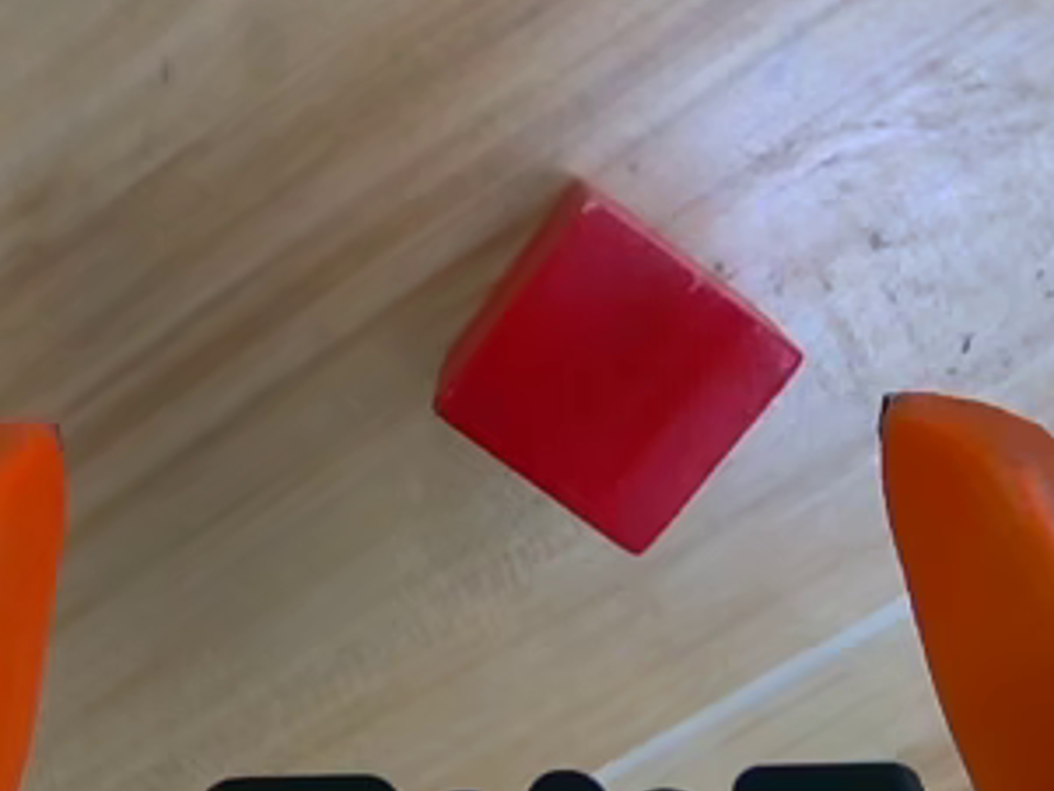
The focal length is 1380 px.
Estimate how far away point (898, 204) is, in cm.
23.5
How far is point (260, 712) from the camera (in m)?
0.27
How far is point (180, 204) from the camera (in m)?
0.24
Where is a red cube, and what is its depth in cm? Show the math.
Location: (614, 369)
Opposite edges: (500, 290), (723, 453)
Apparent size = sqrt((723 - 500)**2 + (453 - 290)**2) = 276 px
Physical size ~ 4.1 cm
Depth = focal length * physical size / apparent size = 1380 * 4.1 / 276 = 20.5 cm
